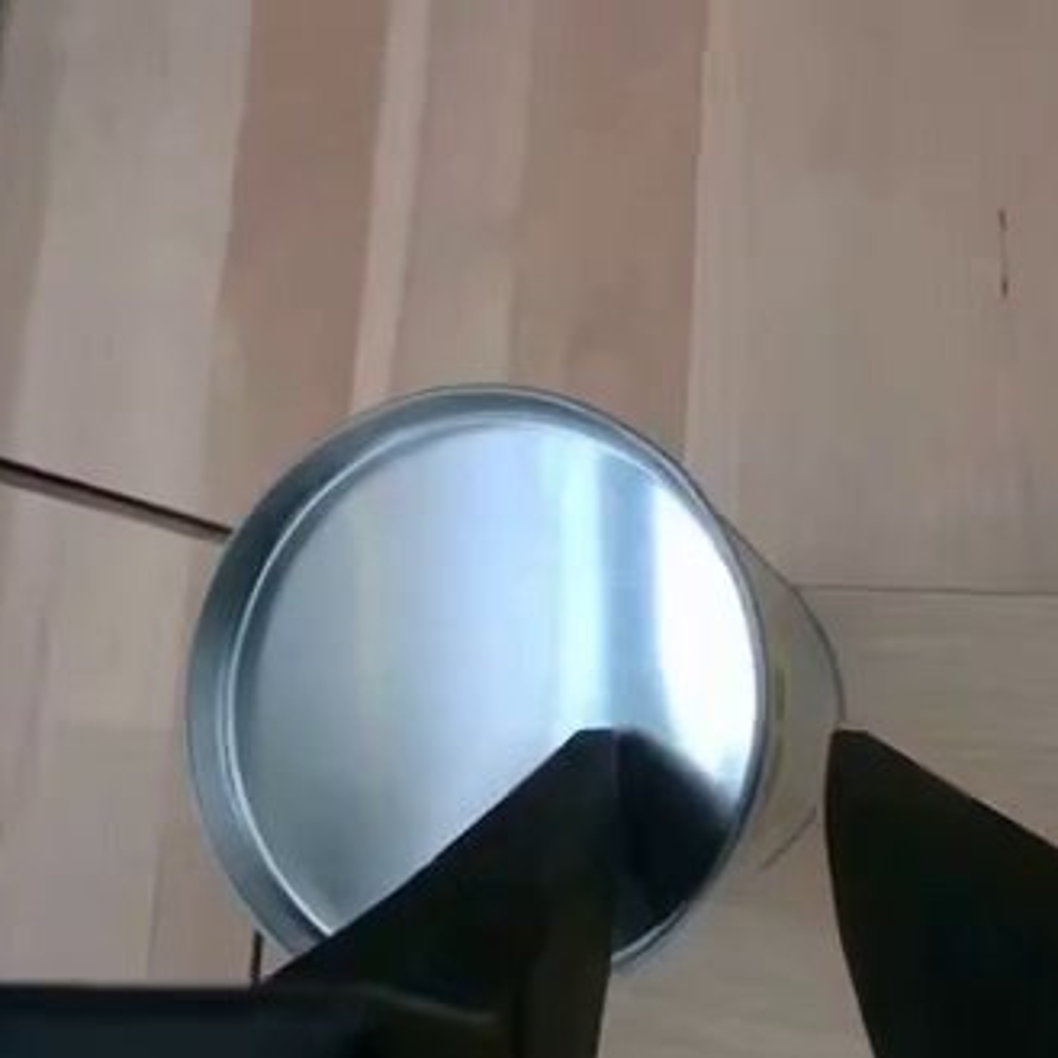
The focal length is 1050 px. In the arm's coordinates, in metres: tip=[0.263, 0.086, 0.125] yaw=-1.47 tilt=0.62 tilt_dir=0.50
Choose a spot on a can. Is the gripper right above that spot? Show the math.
Can: pixel (493, 593)
Spot straight below the gripper: (716, 771)
Gap right in the picture ≈ -0.025 m
Gap up in the picture ≈ 0.020 m
Picture right, in the arm's axes = (cos(yaw), sin(yaw)) = (cos(-1.47), sin(-1.47)) = (0.101, -0.995)
Picture up, in the arm's axes = (-sin(yaw), cos(yaw)) = (0.995, 0.101)
Move = gap right × picture right + gap up × picture up = -0.025 × (0.101, -0.995) + 0.020 × (0.995, 0.101) = (0.017, 0.027) m
New position = tip + move = (0.263, 0.086) + (0.017, 0.027) = (0.280, 0.113) m
Distance to move = √(0.017² + 0.027²) = 0.032 m
Lined up (within 0.02 m)? 0.032 ≥ 0.02, so no
